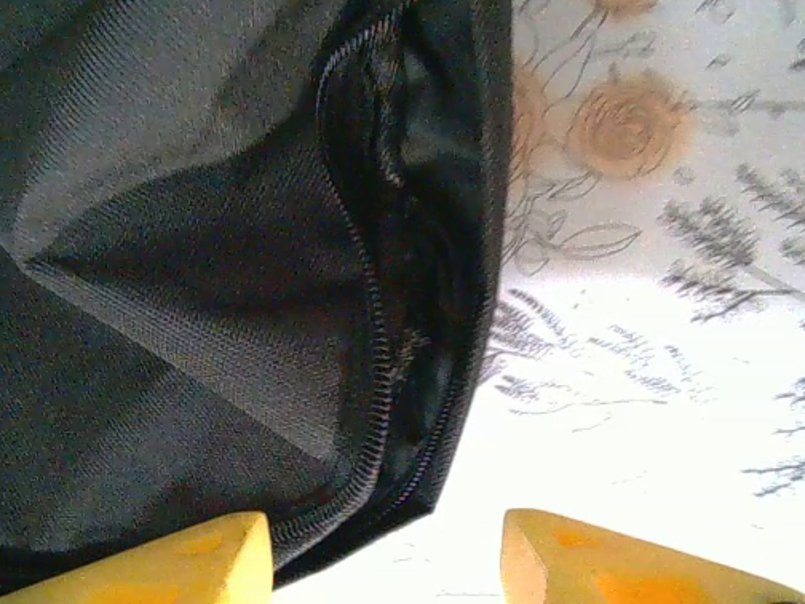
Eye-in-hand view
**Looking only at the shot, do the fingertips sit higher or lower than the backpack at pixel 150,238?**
Lower

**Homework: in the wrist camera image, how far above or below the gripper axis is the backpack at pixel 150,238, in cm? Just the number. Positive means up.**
+2.7

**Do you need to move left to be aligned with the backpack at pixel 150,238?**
Yes

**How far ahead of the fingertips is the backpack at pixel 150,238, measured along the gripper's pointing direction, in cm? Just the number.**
5.9

